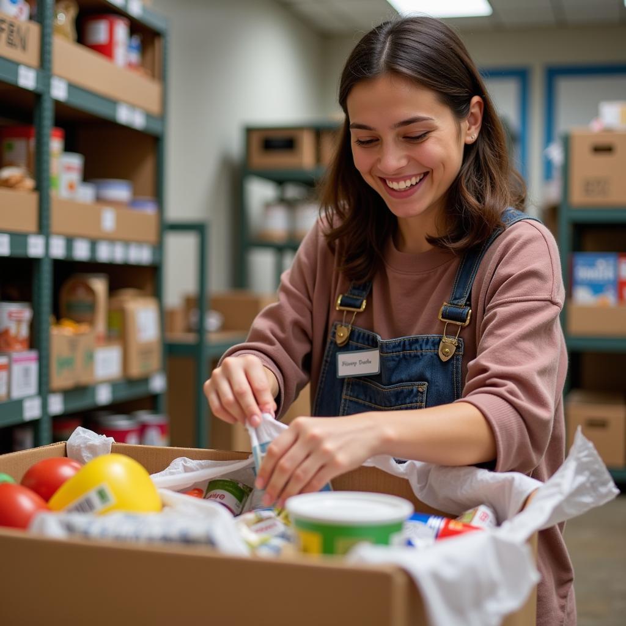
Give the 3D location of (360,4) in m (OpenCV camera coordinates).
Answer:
(0.38, -2.42, 6.79)

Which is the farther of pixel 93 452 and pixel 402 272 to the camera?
pixel 402 272

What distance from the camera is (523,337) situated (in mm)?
1193

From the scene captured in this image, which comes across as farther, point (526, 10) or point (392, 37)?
point (526, 10)

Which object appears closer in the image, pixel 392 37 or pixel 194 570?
pixel 194 570

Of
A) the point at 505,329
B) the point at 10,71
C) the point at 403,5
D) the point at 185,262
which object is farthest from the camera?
the point at 403,5

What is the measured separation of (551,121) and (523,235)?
265 inches

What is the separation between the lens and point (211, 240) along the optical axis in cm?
572

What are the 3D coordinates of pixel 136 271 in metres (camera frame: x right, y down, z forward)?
(-0.73, -0.17, 3.57)

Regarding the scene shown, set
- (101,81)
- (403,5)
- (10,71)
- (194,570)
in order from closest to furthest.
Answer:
(194,570) < (10,71) < (101,81) < (403,5)

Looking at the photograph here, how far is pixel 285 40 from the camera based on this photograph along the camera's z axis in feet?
22.7

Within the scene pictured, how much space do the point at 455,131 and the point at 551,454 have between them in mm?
552

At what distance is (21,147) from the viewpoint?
2781mm

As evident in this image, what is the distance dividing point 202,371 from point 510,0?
440cm

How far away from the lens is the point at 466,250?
1.44m

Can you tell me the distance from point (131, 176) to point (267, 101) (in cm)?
322

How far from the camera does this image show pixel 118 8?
3.13m

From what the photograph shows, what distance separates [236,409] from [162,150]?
8.22 feet

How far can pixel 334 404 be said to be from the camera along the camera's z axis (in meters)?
1.54

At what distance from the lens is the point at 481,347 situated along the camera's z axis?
4.05 ft

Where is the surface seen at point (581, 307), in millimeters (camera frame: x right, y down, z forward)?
(1371, -27, 4418)

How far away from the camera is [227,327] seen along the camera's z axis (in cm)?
457

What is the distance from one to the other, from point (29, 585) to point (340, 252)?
95cm
